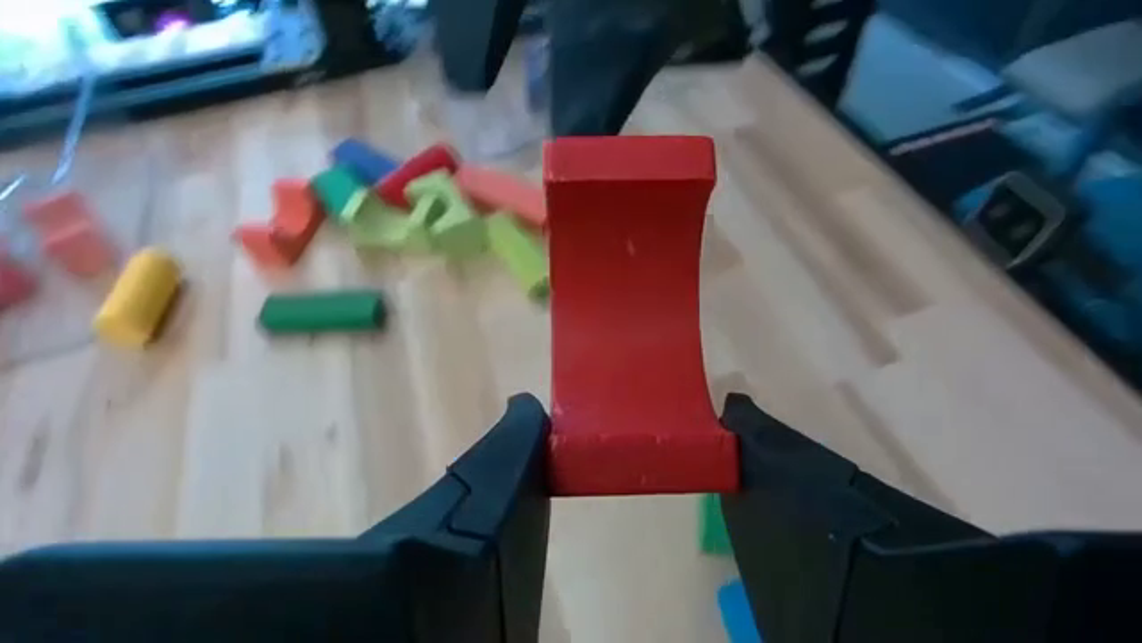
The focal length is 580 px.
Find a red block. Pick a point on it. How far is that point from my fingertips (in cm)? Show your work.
Where the fingertips would meet: pixel (630, 428), depth ≈ 11.0 cm
Red block: pixel (639, 440), depth ≈ 9.1 cm
Ahead = object depth − fingertip depth = 9.1 − 11.0 = -1.9 cm
Right of the fingertips ≈ 0.0 cm
Down from the fingertips ≈ -0.1 cm
Total distance = √(ahead² + right² + down²) = √((-1.9)² + 0.0² + (-0.1)²) = 1.9 cm
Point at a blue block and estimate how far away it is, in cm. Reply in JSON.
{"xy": [354, 154], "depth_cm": 45.4}
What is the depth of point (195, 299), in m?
0.389
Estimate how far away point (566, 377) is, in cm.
10.4
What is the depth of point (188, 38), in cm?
59.1
